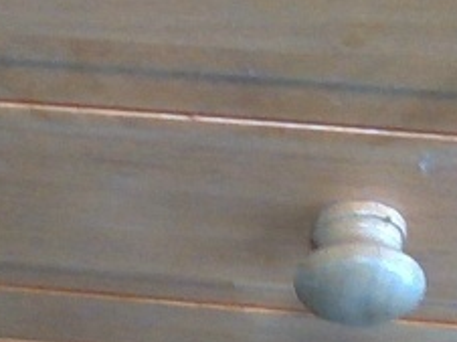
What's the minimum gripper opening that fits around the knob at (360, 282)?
approx. 0.02 meters
